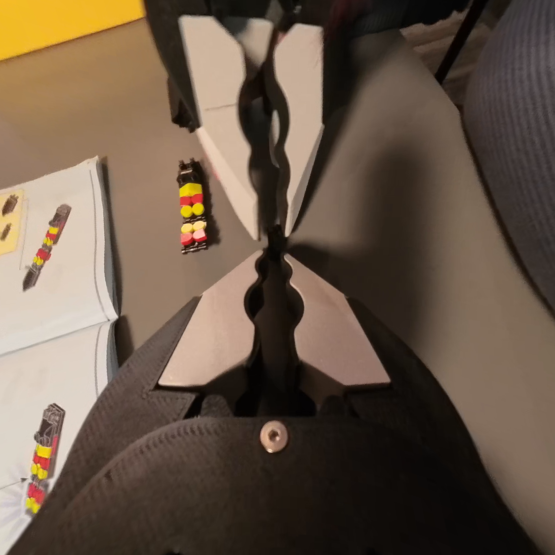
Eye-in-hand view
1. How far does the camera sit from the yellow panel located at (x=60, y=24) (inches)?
About 9 inches from the camera.
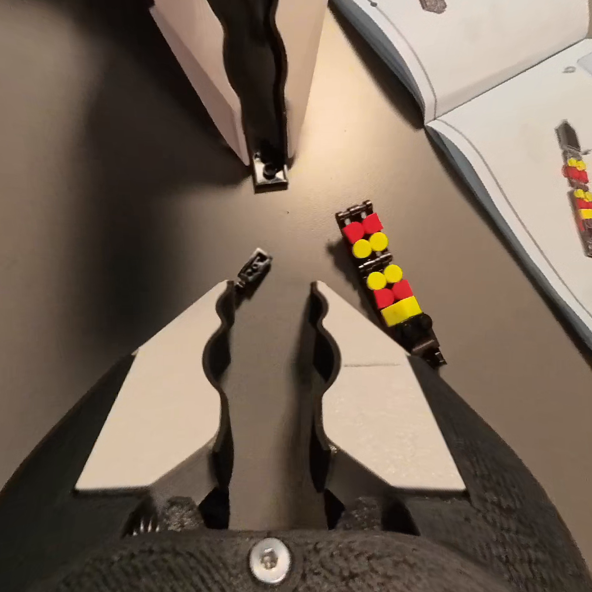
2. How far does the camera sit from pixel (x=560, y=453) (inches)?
About 6 inches from the camera.
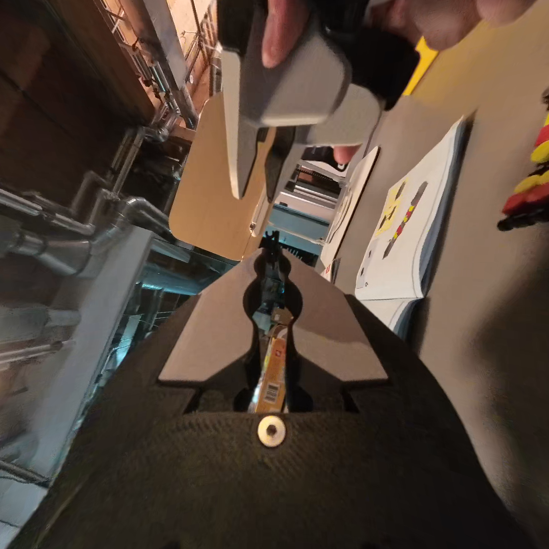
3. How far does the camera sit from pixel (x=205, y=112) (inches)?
About 20 inches from the camera.
